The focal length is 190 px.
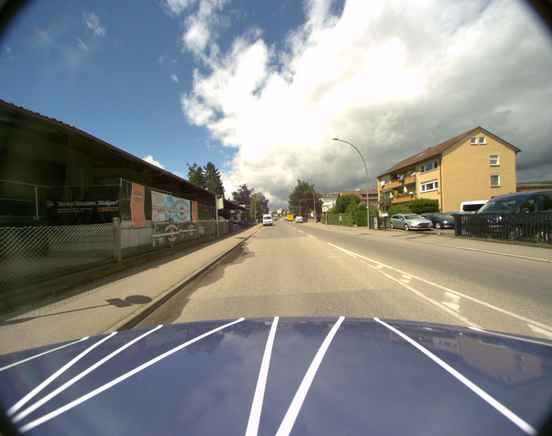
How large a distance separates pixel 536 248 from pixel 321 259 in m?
8.54

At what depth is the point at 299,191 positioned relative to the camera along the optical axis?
55252 mm

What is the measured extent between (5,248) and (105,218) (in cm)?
389

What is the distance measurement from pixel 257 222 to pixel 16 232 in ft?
160

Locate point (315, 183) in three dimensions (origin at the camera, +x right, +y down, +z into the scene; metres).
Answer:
(11.17, -10.66, 57.07)

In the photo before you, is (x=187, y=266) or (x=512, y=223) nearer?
(x=187, y=266)

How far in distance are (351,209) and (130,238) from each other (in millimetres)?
23991

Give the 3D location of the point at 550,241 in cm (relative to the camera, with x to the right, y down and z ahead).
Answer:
(1057, 84, 749)

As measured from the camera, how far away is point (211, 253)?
9268mm

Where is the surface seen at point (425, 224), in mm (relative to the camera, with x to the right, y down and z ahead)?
(12142, 390, 15870)

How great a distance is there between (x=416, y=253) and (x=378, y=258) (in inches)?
94.6

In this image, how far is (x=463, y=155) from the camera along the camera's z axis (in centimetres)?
2513

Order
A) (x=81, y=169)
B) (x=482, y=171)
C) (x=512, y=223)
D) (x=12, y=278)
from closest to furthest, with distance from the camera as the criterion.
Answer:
(x=12, y=278) < (x=512, y=223) < (x=81, y=169) < (x=482, y=171)

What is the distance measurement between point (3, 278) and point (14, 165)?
17.7ft

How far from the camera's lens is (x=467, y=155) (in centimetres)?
2514

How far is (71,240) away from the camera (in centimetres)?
682

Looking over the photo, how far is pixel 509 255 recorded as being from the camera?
7233mm

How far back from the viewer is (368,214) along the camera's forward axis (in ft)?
82.0

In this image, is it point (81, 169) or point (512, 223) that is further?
point (81, 169)

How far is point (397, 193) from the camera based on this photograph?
1313 inches

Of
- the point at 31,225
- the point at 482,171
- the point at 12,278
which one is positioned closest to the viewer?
the point at 12,278

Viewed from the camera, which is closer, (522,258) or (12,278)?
(12,278)

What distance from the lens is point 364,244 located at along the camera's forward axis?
37.5 ft
